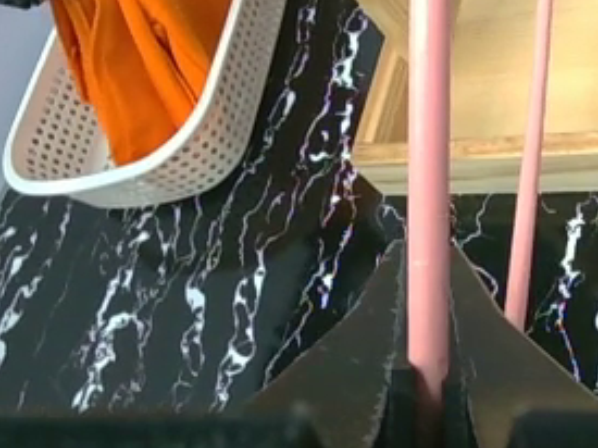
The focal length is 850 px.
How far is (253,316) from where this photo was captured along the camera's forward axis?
0.674 m

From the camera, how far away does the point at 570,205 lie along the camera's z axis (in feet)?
1.828

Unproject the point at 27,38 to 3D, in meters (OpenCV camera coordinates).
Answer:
(-0.319, -0.224, 1.058)

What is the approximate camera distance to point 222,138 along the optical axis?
2.345 ft

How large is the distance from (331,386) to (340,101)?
654mm

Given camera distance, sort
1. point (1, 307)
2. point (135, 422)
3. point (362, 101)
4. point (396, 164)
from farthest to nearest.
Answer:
1. point (1, 307)
2. point (362, 101)
3. point (396, 164)
4. point (135, 422)

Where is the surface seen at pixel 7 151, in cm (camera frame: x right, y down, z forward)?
(-25.7, -6.8, 80.8)

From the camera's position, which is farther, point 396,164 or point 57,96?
point 57,96

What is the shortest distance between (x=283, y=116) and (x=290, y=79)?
0.041 m

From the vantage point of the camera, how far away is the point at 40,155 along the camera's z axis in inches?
32.87

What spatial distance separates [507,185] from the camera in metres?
0.581

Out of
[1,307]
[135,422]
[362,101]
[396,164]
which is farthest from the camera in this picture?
[1,307]

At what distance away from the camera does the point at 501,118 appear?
61.4 cm

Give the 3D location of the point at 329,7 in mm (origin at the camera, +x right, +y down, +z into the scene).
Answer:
(29, -204, 796)

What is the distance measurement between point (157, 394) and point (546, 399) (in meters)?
0.638

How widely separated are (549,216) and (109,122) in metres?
0.372

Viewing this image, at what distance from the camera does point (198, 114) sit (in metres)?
0.677

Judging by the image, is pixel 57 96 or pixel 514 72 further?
pixel 57 96

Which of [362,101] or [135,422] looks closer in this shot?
[135,422]

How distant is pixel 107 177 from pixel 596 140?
1.268 ft

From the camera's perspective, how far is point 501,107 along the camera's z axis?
0.617 meters

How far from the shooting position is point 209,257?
0.730 m
